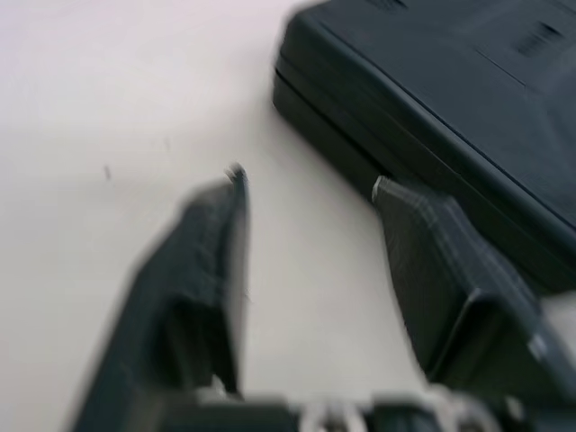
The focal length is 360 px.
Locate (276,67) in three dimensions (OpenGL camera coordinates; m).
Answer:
(-0.007, 0.082, -0.197)

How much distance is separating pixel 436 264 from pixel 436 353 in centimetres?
1.7

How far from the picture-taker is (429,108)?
14.6 cm

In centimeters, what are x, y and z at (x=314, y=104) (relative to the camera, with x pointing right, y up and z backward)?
(1.3, 5.8, -18.6)

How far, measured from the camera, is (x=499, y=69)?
16.2 centimetres

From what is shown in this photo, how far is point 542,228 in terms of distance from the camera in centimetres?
13.0

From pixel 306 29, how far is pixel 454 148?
0.296 feet

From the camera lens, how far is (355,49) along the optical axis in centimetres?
16.1

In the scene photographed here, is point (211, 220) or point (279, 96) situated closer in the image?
point (211, 220)

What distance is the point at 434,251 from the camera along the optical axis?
0.064 meters

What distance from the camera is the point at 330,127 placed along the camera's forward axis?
0.611 feet

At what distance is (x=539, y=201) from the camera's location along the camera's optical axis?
0.131m

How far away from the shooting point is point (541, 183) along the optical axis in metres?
0.135

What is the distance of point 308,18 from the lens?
170 millimetres

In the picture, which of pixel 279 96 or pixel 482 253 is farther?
pixel 279 96

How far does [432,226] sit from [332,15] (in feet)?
0.478

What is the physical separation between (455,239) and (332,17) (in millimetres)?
148

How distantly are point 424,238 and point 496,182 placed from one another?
8.8 cm

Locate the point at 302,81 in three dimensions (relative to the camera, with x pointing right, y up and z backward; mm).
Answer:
(7, 70, -185)

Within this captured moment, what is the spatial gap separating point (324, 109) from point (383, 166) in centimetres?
4.4
